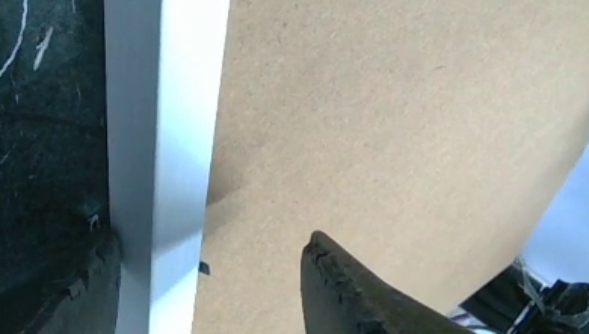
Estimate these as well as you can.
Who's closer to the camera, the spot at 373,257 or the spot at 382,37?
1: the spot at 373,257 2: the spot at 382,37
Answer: 2
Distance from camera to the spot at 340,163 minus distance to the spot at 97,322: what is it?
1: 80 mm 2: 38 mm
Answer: 1
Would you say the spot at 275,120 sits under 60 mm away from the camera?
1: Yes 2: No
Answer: 2
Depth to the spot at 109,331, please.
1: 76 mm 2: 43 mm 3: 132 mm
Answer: 3
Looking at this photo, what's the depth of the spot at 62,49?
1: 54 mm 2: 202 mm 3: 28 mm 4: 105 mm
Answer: 4
